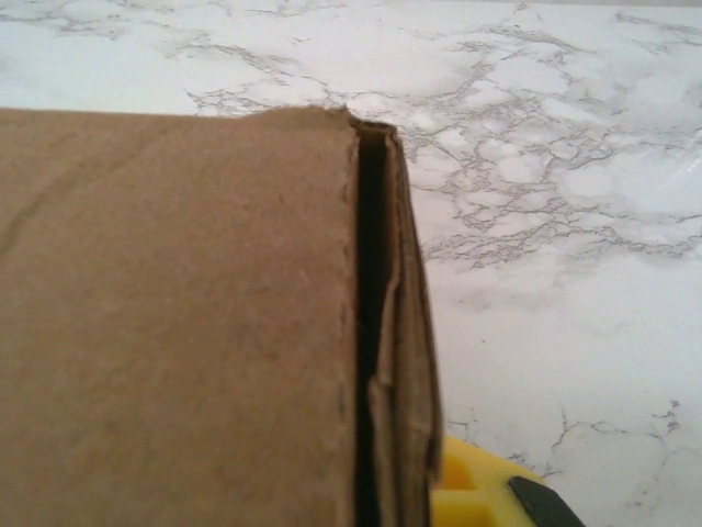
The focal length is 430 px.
In this picture, how far from the camera is the spot at pixel (x=575, y=176)? Report lengths in inches. Tell me briefly.
=> Approximately 10.5 in.
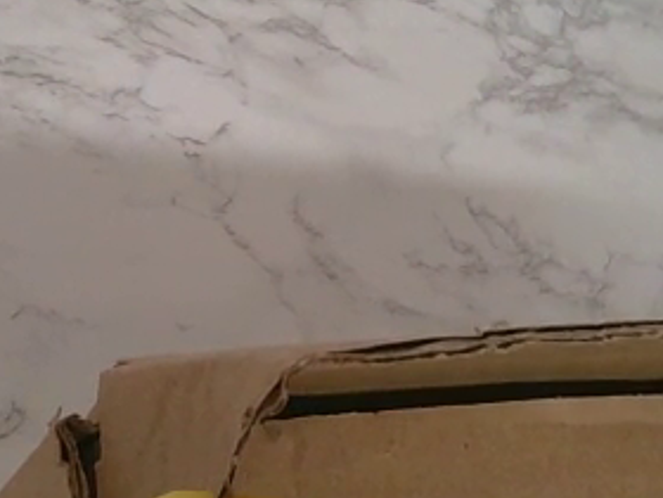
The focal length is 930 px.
In this picture, how far from the camera is the spot at pixel (x=264, y=276)? Report lengths in inches. Tell me briefly.
=> Approximately 14.0 in.
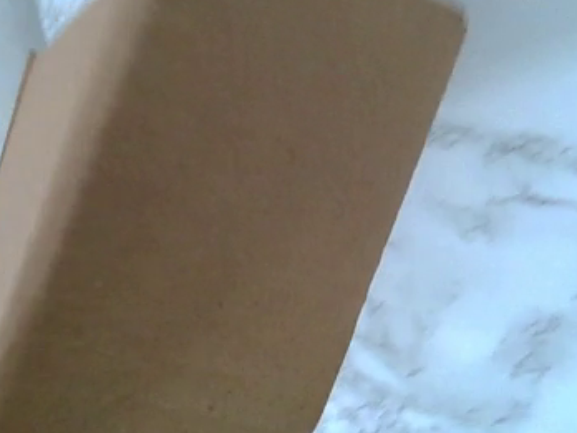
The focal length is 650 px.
In this picture, how far from the camera is the spot at pixel (x=508, y=282)? Report lengths in inches. Tell me briefly.
=> Approximately 11.4 in.
